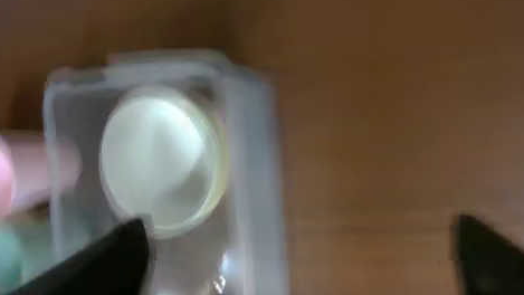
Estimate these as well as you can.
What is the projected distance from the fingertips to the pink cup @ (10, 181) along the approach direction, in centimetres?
The pink cup @ (10, 181) is 23.1 cm ahead.

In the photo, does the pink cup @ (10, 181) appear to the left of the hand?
Yes.

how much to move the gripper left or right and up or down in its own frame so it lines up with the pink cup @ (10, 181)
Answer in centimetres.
Aligning the claw with the pink cup @ (10, 181) in the gripper frame takes 29.6 cm to the left and 15.8 cm down.

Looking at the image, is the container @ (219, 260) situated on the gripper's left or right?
For the container @ (219, 260), it's left.

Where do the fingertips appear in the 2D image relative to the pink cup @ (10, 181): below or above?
The fingertips appear below the pink cup @ (10, 181) in the 2D image.

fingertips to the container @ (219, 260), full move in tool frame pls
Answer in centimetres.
Shift 7.8 cm to the left, 23.3 cm down and 19.9 cm forward.

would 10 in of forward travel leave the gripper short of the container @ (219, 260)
No.

